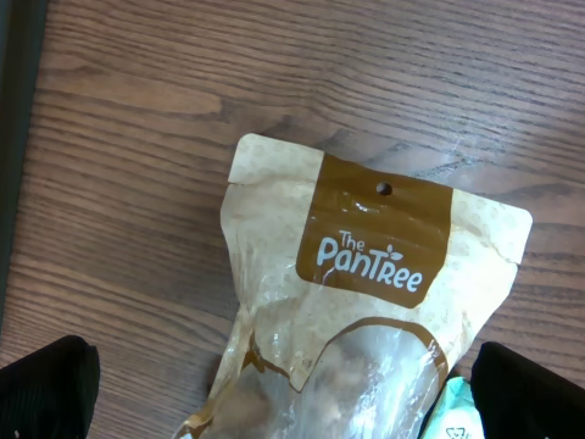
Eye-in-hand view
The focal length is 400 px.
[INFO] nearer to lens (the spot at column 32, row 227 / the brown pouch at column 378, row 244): the brown pouch at column 378, row 244
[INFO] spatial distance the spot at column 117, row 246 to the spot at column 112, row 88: 93 mm
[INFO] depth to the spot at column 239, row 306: 230 mm
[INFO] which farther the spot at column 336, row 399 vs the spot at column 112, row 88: the spot at column 112, row 88
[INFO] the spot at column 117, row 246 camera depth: 235 mm
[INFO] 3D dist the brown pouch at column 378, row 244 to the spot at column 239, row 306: 92 mm
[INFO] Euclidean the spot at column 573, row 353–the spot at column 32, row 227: 319 mm
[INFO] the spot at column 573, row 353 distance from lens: 213 mm
